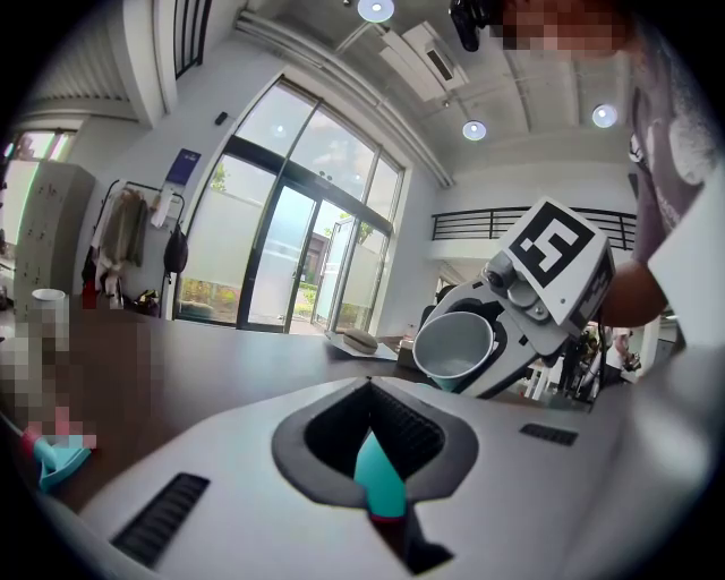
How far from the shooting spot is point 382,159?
132.62 inches

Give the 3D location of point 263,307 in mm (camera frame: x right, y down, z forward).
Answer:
(-1547, 250, 2377)

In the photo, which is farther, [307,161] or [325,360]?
[307,161]

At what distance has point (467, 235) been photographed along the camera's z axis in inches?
143.28

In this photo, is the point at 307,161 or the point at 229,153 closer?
the point at 229,153

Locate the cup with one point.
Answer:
(455, 344)

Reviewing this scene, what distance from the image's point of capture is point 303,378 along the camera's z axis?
1.113 ft

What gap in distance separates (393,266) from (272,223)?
8.008 feet

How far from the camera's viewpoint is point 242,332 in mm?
482

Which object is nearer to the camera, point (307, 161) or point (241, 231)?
point (241, 231)

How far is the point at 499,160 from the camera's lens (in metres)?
3.045

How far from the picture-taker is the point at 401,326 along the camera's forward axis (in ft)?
13.315

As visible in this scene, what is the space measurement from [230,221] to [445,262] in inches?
195.48

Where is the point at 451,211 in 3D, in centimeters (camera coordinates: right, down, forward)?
(224.3, -208.5, 395.2)

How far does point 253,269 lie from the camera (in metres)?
2.170

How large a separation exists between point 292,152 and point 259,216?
1.217 m

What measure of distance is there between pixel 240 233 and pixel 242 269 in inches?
19.48

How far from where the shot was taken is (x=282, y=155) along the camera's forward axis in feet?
6.873
